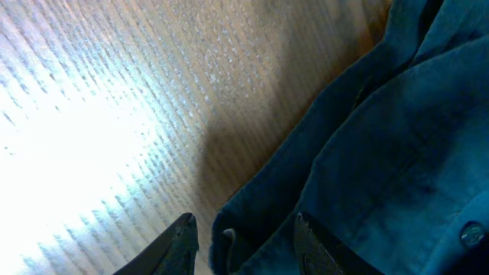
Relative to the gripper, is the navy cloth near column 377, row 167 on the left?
no
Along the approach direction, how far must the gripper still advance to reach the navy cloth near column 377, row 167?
The navy cloth near column 377, row 167: 3 cm.
